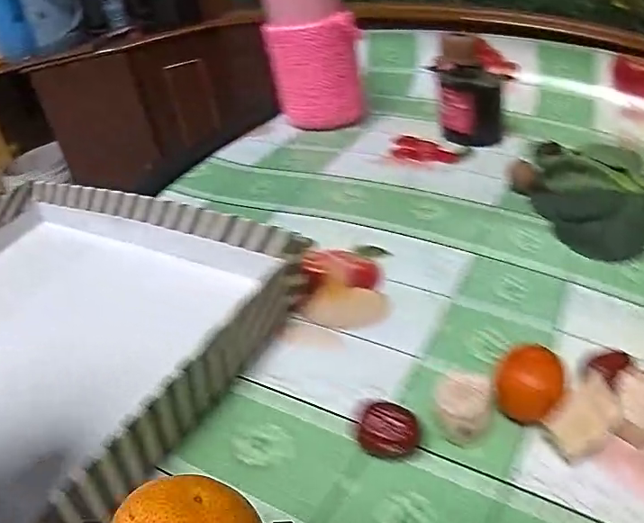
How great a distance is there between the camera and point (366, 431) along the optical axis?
0.678 ft

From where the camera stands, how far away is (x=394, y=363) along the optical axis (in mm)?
255

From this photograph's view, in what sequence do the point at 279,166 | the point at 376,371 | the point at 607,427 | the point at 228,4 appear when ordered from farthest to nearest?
1. the point at 228,4
2. the point at 279,166
3. the point at 376,371
4. the point at 607,427

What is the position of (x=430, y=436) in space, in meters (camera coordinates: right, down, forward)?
(0.047, 0.069, 0.218)

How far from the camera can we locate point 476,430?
0.683ft

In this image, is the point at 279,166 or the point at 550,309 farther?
the point at 279,166

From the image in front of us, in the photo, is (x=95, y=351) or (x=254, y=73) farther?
(x=254, y=73)

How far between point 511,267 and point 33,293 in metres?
0.29

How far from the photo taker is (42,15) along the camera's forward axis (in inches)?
52.94

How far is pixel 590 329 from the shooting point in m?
0.27

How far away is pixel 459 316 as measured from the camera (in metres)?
0.28

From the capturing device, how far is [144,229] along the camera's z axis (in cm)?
33.6

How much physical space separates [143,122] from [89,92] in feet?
0.65

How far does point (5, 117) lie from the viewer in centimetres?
183.7

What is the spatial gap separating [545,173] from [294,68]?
22.8cm

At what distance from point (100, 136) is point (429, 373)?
153.6 cm

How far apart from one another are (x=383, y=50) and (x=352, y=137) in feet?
0.61

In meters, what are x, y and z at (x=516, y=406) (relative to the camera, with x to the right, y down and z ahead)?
(0.081, 0.053, 0.212)

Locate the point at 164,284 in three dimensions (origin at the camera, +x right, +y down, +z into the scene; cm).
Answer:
(-8.9, 1.2, 30.9)

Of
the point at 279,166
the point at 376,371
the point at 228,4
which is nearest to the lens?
the point at 376,371

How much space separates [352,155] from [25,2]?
138.4 cm

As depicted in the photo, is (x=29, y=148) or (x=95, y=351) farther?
(x=29, y=148)

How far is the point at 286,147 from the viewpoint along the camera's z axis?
1.582 feet
